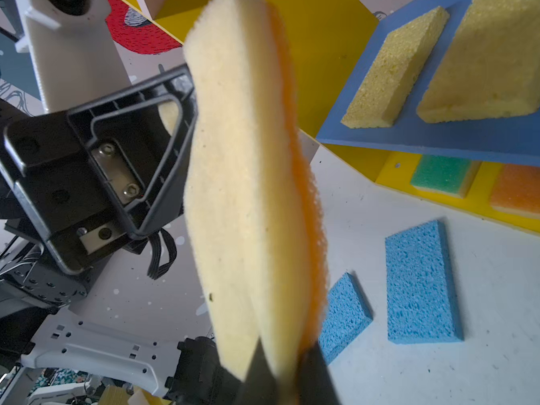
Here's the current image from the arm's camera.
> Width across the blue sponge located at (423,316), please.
7.5 cm or so.
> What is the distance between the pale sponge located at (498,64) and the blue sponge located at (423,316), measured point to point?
That's roughly 23.1 cm.
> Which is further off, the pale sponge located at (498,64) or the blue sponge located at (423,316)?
It would be the blue sponge.
